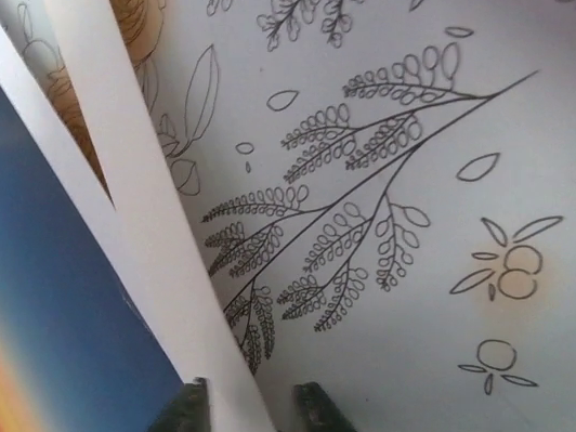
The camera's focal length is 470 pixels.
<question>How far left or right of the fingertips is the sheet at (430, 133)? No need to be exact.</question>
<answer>Maybe 3 cm right.</answer>
